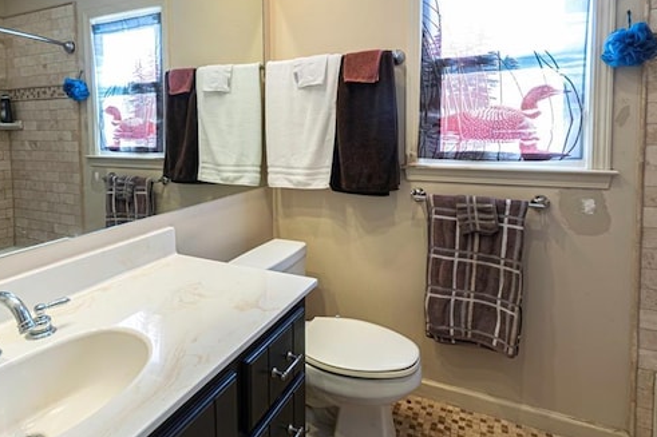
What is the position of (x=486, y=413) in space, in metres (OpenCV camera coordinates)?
(0.69, 0.86, 2.05)

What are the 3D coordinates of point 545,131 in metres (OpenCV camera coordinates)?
(0.86, -0.35, 1.81)

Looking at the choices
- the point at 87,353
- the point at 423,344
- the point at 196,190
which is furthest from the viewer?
the point at 423,344

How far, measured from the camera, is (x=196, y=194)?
5.82 ft

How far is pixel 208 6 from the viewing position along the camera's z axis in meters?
1.76

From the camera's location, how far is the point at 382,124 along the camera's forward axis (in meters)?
1.86

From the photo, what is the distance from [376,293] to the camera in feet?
7.07

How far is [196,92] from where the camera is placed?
178cm

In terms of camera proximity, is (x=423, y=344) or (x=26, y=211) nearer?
(x=26, y=211)

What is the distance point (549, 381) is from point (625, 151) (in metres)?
0.97

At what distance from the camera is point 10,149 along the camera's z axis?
3.50 feet

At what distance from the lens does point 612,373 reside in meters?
1.84

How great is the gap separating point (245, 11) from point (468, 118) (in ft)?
3.61

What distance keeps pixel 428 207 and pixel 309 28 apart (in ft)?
3.27

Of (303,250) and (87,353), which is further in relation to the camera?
(303,250)

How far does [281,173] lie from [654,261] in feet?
4.92

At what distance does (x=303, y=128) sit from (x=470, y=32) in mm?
803

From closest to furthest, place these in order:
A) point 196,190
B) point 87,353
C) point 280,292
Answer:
point 87,353 → point 280,292 → point 196,190

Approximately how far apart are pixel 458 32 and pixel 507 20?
0.19 metres

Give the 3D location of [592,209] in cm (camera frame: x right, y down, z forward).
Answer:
(99, -4, 175)

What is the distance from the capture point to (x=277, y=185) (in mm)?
2080

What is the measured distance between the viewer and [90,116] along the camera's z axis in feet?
4.15

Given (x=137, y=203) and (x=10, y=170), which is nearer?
(x=10, y=170)
